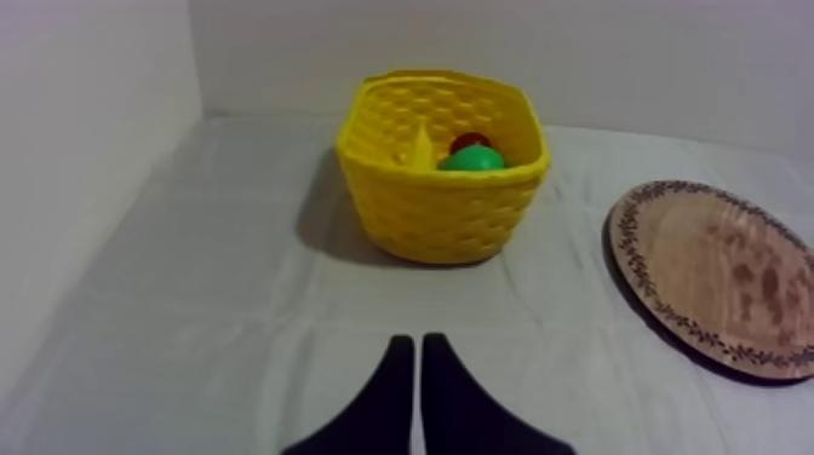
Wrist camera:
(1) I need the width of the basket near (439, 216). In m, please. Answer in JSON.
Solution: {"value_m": 0.176}
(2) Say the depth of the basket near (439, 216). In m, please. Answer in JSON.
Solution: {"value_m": 0.401}
